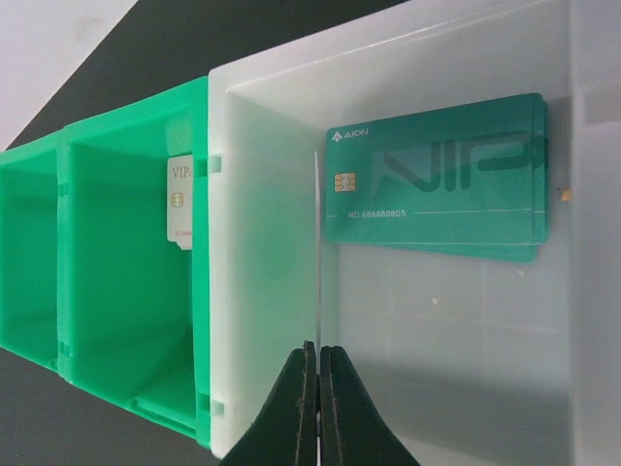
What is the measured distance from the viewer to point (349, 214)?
0.174 meters

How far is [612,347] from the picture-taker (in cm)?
7.6

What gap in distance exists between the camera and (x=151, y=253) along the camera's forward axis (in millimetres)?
241

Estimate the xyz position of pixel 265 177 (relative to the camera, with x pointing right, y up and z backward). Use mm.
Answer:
(-16, 22, -149)

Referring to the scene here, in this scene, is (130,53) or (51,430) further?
(51,430)

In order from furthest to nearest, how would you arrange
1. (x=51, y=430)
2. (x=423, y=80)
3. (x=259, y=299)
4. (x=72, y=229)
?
(x=51, y=430) → (x=72, y=229) → (x=259, y=299) → (x=423, y=80)

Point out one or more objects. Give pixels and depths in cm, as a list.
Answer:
- thin credit card (319, 252): 17.4 cm
- green VIP card (437, 185): 15.2 cm
- white bin (263, 244): 14.9 cm
- white VIP card (179, 199): 24.0 cm

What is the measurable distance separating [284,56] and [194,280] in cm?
8.6

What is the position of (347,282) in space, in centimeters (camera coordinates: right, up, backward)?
(2.1, -2.4, -19.2)

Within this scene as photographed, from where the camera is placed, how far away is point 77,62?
37.0 centimetres

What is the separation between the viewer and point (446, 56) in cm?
10.5

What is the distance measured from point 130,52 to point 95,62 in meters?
0.061

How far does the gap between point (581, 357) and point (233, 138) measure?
0.119 metres

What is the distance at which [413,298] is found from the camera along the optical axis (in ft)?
0.570

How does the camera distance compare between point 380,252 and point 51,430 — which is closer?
point 380,252

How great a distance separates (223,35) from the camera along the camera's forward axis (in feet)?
0.816

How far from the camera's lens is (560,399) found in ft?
0.462

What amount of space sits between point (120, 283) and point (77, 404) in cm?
24.1
